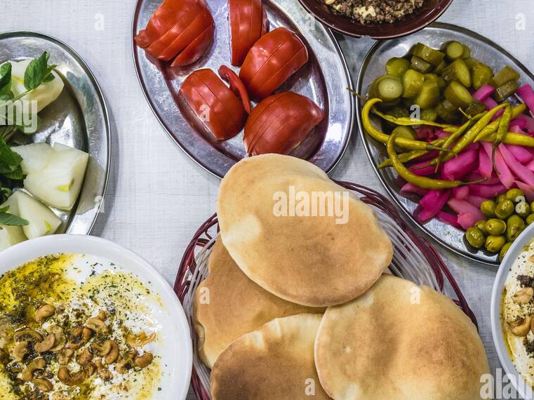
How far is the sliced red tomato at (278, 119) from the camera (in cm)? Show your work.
Edge pixels: (246, 121), (321, 121)
True span ~ 6.1 cm
Apparent span = 321 - 246 = 75 px
Focal length ~ 680 px
Distance = focal length * true span / apparent span = 680 * 6.1 / 75 = 55.3 cm
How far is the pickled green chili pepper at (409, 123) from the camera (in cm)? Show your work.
Edge pixels: (361, 115), (428, 144)
True span ~ 6.1 cm
Apparent span = sqrt((428 - 361)**2 + (144 - 115)**2) = 73 px
Distance = focal length * true span / apparent span = 680 * 6.1 / 73 = 56.8 cm
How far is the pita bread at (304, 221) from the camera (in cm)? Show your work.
Edge pixels: (223, 177), (369, 289)
True span ~ 13.3 cm
Apparent span = sqrt((369 - 223)**2 + (289 - 177)**2) = 184 px
Distance = focal length * true span / apparent span = 680 * 13.3 / 184 = 49.2 cm
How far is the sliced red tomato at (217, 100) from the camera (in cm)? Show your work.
Edge pixels: (191, 72), (239, 133)
True span ~ 6.4 cm
Apparent span = sqrt((239 - 191)**2 + (133 - 72)**2) = 78 px
Distance = focal length * true span / apparent span = 680 * 6.4 / 78 = 55.8 cm
